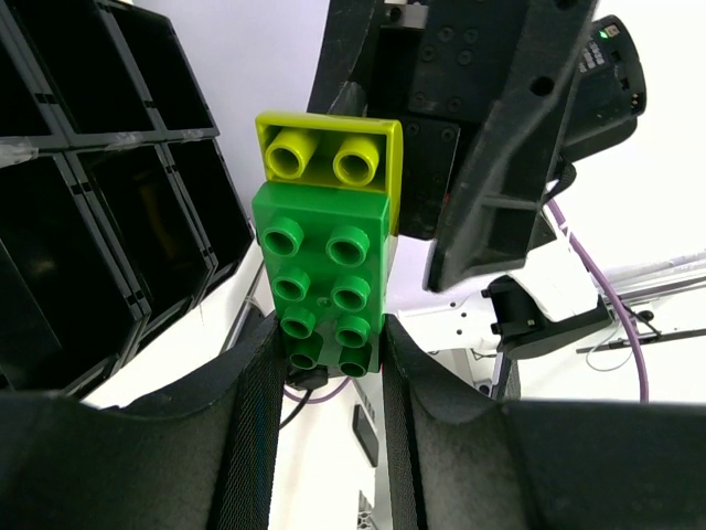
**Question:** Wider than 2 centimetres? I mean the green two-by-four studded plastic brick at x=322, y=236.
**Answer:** yep

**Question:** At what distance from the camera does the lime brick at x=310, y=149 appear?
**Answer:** about 10.0 centimetres

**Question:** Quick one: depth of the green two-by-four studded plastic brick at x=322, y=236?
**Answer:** about 10.5 centimetres

